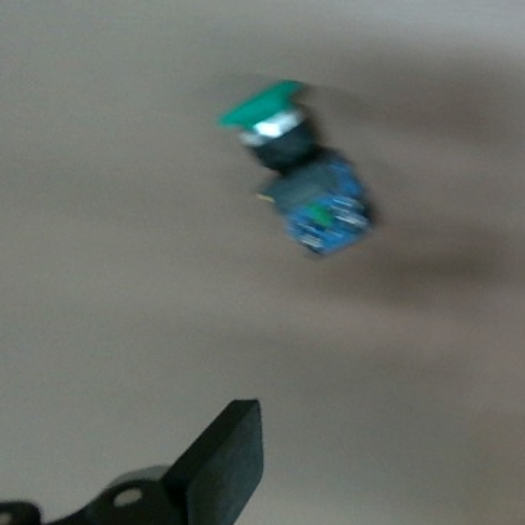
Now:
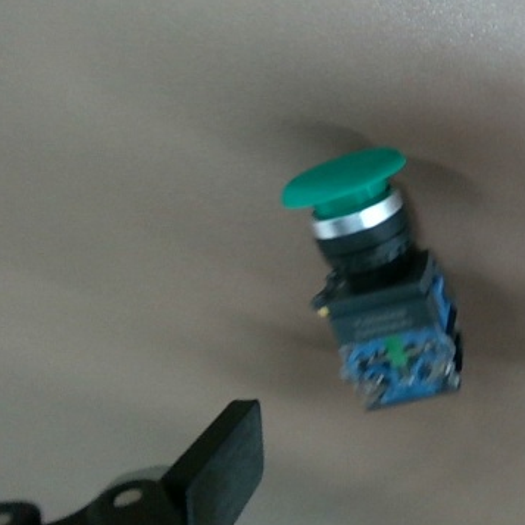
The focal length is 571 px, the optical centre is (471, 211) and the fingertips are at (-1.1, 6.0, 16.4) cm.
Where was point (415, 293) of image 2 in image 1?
[324, 173]
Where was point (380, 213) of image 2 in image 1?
[289, 124]
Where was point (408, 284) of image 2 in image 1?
[316, 168]
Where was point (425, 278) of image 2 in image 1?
[332, 164]
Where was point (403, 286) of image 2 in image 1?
[313, 169]
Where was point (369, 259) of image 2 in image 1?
[287, 154]
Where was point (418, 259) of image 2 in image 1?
[322, 151]
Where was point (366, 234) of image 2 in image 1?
[282, 138]
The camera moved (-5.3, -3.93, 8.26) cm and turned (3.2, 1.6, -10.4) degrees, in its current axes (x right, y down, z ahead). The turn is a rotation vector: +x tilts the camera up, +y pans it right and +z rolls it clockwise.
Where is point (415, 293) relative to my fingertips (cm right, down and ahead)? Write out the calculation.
In image 1: (324, 173)
Lens distortion: small
With the camera's turn undone = (324, 173) rotated by (-3.2, -1.6, 10.4) degrees = (314, 177)
Shift in y = 177 - 293 = -116 px
Pixels from centre = 177 - 211 = -34 px
Depth = (focal length × move down - pixels from centre × move ahead) / shift = (571 × (-3.93) - (-34) × 8.26) / (-116) = (-2244.03 - (-280.84)) / (-116) = -1963.19 / (-116) = 16.9 cm
Right of the camera = (x - centre x) × depth / focal length = (415 - 471) × 16.9 / 571 = -1.7 cm
Down from the camera = (y - centre y) × depth / focal length = (293 - 211) × 16.9 / 571 = 2.4 cm
From the fingertips = (right, down, depth) - fingertips = (-1.7, 2.4, 16.9) - (-1.1, 6.0, 16.4) = (-0.6, -3.6, 0.5) cm
Is that point where the fingertips would close? no
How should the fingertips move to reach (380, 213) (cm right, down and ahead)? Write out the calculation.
In image 1: (289, 124)
Lens distortion: small
With the camera's turn undone = (289, 124) rotated by (-3.2, -1.6, 10.4) degrees = (289, 123)
Shift in x = 289 - 380 = -91 px
Pixels from centre = 289 - 471 = -182 px
Depth = (focal length × move right - pixels from centre × move ahead) / shift = (571 × (-5.3) - (-182) × 8.26) / (-91) = (-3026.3 - (-1503.32)) / (-91) = -1522.98 / (-91) = 16.7 cm
Right of the camera = (x - centre x) × depth / focal length = (380 - 471) × 16.7 / 571 = -2.7 cm
Down from the camera = (y - centre y) × depth / focal length = (213 - 211) × 16.7 / 571 = 0.1 cm
From the fingertips = (right, down, depth) - fingertips = (-2.7, 0.1, 16.7) - (-1.1, 6.0, 16.4) = (-1.6, -5.9, 0.3) cm
Is that point where the fingertips would close? no
